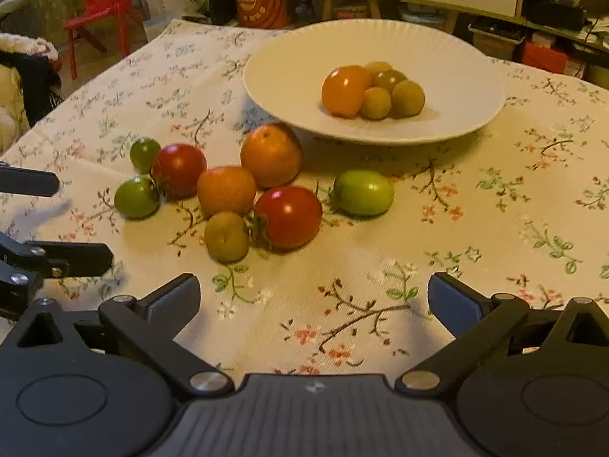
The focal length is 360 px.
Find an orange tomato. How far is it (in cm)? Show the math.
Position in the image: (344, 87)
Opposite edges: (324, 80), (364, 97)
Apparent span = sqrt((364 - 324)^2 + (97 - 80)^2) = 43 px
Real span ≈ 3.2 cm
Depth = focal length * real span / apparent span = 360 * 3.2 / 43 = 26.8 cm
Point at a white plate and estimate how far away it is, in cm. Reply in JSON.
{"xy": [462, 85], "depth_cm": 27.6}
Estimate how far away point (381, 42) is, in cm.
33.6
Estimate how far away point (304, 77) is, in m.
0.31
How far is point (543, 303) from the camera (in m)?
0.16
